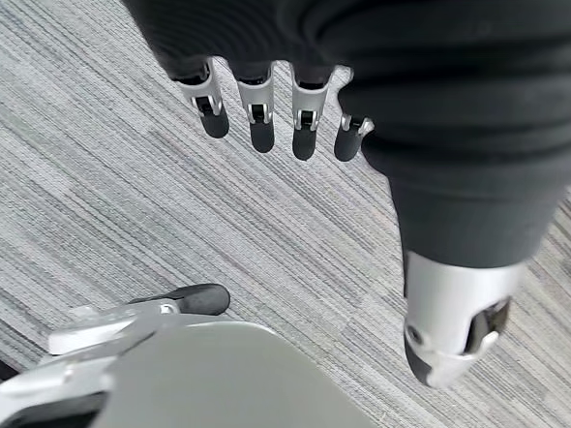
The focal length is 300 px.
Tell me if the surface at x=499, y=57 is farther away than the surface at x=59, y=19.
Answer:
no
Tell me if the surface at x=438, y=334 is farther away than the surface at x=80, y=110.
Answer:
no
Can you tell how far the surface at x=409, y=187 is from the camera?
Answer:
approximately 6.1 cm
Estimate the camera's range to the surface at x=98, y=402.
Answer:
approximately 6.1 cm
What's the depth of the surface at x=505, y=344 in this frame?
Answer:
approximately 72.4 cm
